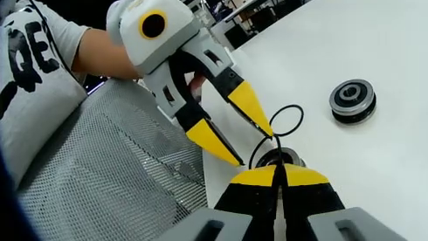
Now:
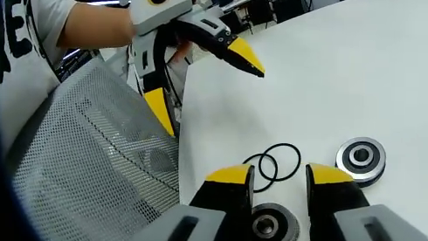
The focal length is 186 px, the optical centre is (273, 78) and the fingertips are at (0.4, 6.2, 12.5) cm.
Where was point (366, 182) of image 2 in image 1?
[356, 115]
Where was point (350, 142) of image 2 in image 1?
[340, 86]
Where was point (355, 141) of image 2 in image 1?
[345, 83]
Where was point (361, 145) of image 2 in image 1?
[349, 85]
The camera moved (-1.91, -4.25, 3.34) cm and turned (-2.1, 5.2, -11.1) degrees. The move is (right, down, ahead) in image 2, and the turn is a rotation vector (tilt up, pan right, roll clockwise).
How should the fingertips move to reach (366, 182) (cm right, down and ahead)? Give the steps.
In image 1: (356, 115)
Lens distortion: too large to triangulate
Depth by eye ≈ 11.2 cm
Right of the camera ≈ 7.0 cm
Down from the camera ≈ 7.9 cm
From the fingertips = (right, down, depth) - fingertips = (7.0, 7.9, 11.2) - (0.4, 6.2, 12.5) = (6.6, 1.7, -1.3) cm
Between the fingers? no
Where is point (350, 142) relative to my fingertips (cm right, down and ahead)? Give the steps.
In image 1: (340, 86)
Lens distortion: too large to triangulate
Depth by eye ≈ 14.1 cm
Right of the camera ≈ 6.6 cm
Down from the camera ≈ 5.4 cm
From the fingertips = (right, down, depth) - fingertips = (6.6, 5.4, 14.1) - (0.4, 6.2, 12.5) = (6.2, -0.8, 1.6) cm
Between the fingers? no
